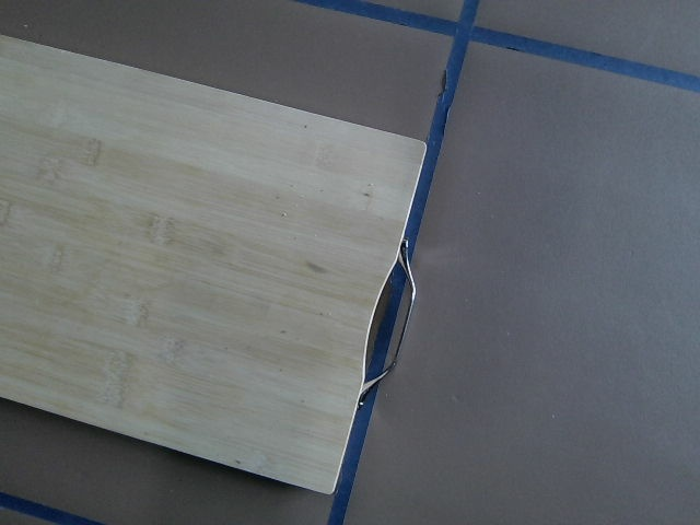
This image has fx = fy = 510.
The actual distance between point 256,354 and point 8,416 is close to 19 cm.
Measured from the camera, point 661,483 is 34 cm away.
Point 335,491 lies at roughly 35 cm from the camera.
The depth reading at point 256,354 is 35 cm.
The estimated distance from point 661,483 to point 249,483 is 28 cm.
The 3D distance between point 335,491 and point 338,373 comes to 8 cm.
